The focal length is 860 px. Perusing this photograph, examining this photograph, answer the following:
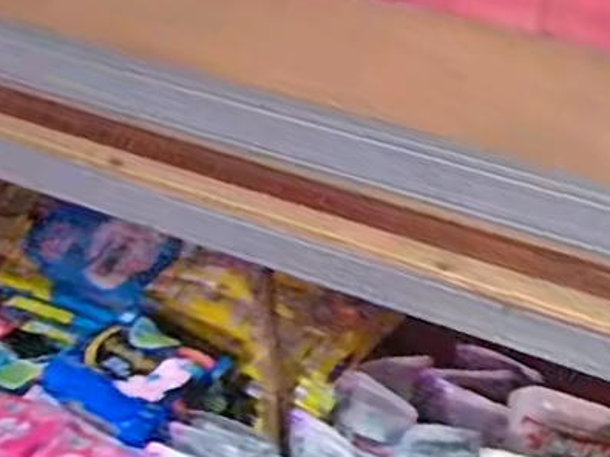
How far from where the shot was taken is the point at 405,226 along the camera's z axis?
0.478m

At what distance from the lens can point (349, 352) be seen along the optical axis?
765mm

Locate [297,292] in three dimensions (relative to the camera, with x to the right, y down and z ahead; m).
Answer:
(-0.003, 0.058, 0.779)

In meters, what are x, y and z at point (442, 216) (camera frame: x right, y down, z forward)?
(0.077, -0.006, 0.469)

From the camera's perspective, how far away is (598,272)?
452mm

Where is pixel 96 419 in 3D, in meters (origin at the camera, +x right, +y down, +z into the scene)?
(-0.170, 0.162, 0.762)

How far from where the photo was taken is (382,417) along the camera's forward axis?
29.30 inches

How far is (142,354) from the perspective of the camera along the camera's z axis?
78.9cm

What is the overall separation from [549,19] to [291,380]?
0.395 meters

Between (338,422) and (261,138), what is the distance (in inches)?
17.72

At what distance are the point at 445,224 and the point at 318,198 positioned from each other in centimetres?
7.1

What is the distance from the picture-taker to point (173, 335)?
0.808 m

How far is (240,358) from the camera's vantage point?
821 mm

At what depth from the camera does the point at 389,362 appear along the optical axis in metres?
0.800

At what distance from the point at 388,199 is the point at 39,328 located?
1.923 ft

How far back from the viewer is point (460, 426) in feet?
2.501
